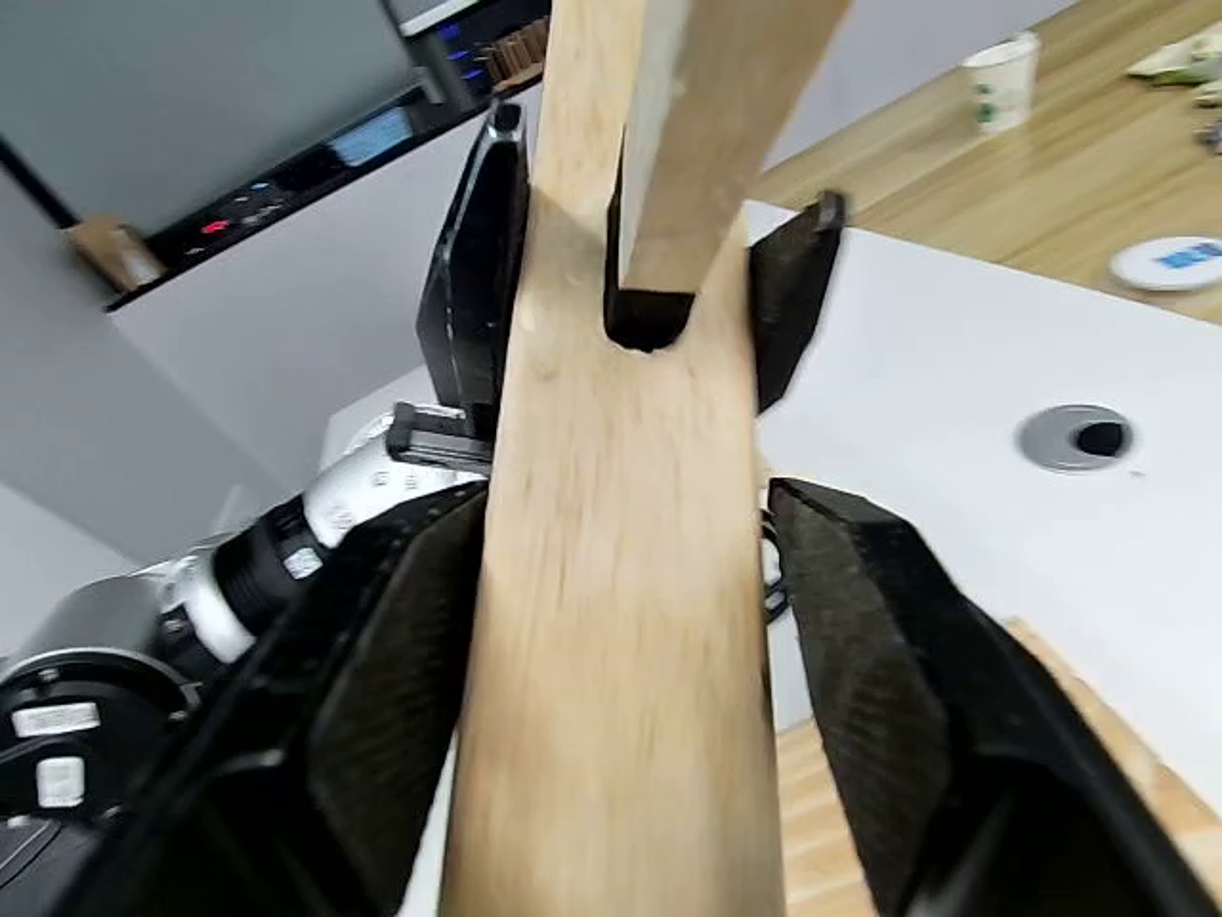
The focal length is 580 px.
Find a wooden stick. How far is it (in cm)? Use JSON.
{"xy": [728, 65], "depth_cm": 5.3}
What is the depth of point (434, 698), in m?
0.075
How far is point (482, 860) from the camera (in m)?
0.069
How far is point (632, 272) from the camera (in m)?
0.084
